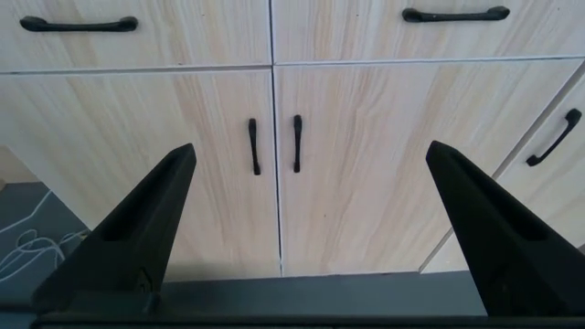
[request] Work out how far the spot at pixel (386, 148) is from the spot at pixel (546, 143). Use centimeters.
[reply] approx 34.0cm
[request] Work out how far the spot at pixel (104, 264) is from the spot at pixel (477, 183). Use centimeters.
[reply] approx 11.2cm
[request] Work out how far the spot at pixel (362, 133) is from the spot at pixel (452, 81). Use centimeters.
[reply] approx 16.6cm
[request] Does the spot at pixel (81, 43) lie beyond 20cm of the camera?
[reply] yes
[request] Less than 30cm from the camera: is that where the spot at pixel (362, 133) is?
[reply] no
